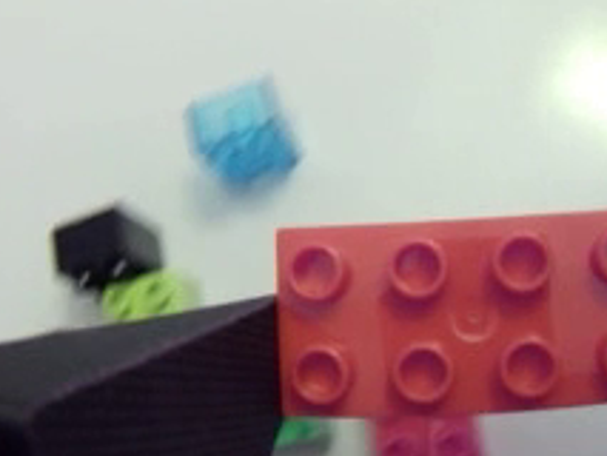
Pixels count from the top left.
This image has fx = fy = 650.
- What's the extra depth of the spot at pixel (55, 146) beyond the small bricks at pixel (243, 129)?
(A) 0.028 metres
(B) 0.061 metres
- (B) 0.061 metres
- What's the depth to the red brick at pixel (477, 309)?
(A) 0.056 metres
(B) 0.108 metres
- (B) 0.108 metres
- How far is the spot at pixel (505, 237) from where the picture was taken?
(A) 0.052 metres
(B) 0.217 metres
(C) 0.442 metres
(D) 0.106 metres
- (D) 0.106 metres
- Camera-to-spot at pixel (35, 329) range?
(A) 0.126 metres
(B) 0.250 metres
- (B) 0.250 metres
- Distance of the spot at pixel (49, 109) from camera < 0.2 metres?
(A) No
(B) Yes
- (A) No
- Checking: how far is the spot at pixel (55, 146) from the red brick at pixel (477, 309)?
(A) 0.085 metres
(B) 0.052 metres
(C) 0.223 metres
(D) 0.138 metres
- (C) 0.223 metres
